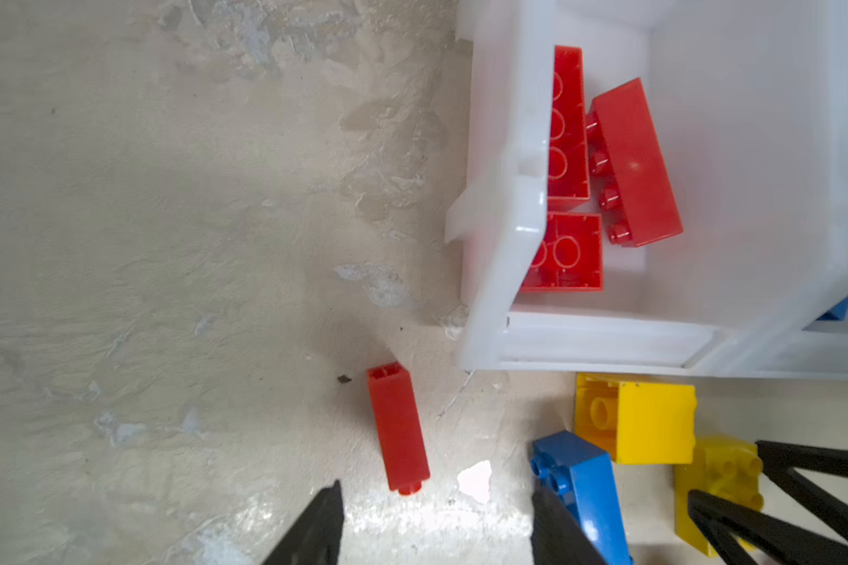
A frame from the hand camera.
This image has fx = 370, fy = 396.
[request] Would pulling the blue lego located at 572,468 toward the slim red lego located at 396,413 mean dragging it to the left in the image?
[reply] yes
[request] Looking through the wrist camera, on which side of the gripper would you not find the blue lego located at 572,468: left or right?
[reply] left
